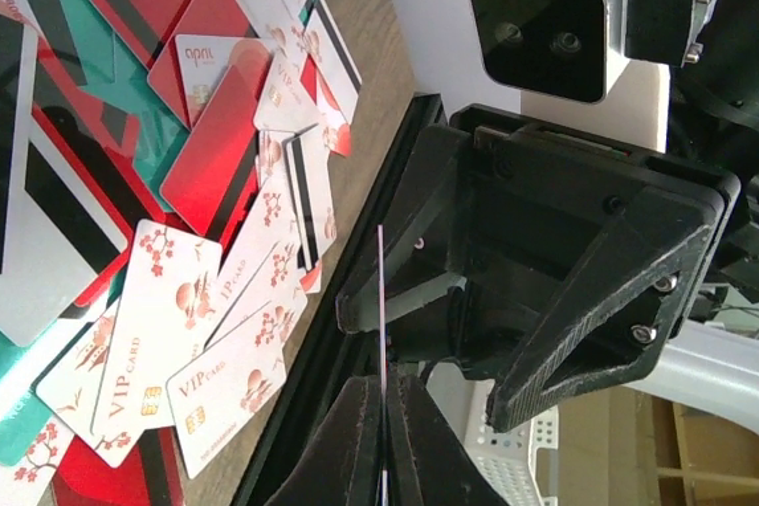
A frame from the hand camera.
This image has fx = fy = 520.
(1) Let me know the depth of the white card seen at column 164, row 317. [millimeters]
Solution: 228 mm
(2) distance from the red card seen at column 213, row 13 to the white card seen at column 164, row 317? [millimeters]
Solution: 153 mm
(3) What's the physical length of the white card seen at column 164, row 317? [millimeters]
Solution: 84 mm
